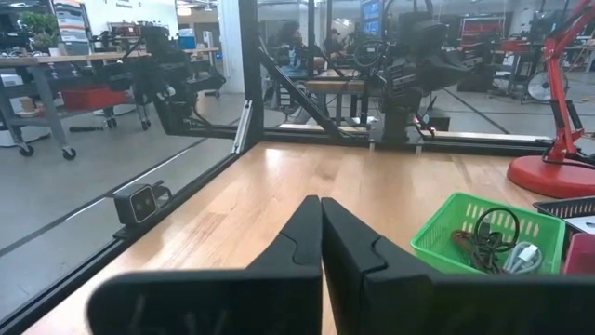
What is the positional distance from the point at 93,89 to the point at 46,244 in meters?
1.906

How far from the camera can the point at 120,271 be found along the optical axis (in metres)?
0.342

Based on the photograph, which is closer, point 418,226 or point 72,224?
point 418,226

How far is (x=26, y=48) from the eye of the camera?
8.055 feet

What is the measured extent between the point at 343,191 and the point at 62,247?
5.326ft

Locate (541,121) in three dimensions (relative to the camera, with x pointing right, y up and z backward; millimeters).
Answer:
(2633, 478, -3227)

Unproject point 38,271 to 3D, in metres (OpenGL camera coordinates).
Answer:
(-1.156, -0.470, -1.331)

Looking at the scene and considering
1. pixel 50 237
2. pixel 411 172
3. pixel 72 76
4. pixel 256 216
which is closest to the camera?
pixel 256 216

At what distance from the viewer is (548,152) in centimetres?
55.4

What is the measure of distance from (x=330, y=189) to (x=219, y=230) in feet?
0.694

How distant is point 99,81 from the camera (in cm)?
291.9

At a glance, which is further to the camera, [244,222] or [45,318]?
[244,222]

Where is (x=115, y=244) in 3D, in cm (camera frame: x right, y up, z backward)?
(-23.7, -10.2, -38.9)

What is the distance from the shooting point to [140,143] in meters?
3.028

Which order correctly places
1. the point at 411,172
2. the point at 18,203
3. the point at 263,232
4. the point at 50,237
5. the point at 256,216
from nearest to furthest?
the point at 263,232
the point at 256,216
the point at 411,172
the point at 50,237
the point at 18,203

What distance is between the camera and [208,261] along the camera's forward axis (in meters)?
0.361

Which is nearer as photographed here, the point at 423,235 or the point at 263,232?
the point at 423,235

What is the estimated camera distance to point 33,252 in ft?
4.783

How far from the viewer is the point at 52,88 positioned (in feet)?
8.794

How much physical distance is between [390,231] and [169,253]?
0.951 feet

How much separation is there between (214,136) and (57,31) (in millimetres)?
2614

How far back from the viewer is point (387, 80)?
0.550m

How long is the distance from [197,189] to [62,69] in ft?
9.906
